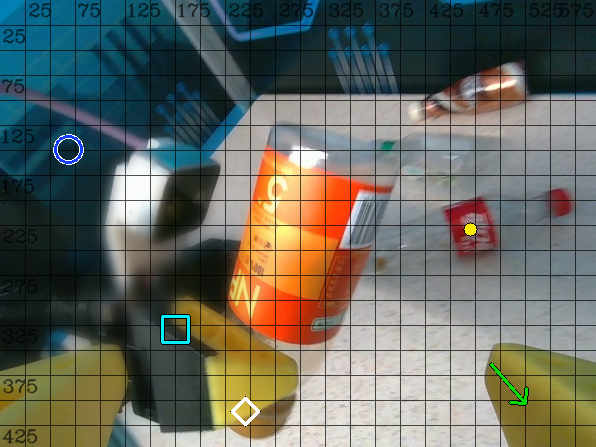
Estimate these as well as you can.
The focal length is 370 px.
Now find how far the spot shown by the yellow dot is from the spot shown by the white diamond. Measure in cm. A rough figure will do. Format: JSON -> {"answer_cm": 33}
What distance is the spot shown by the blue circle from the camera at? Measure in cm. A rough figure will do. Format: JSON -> {"answer_cm": 71}
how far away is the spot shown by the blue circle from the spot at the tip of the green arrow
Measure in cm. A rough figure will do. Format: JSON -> {"answer_cm": 83}
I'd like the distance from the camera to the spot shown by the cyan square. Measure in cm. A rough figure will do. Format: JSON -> {"answer_cm": 15}
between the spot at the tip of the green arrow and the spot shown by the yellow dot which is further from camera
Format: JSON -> {"answer": "spot shown by the yellow dot"}
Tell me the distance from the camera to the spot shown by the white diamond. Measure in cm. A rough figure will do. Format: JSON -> {"answer_cm": 15}
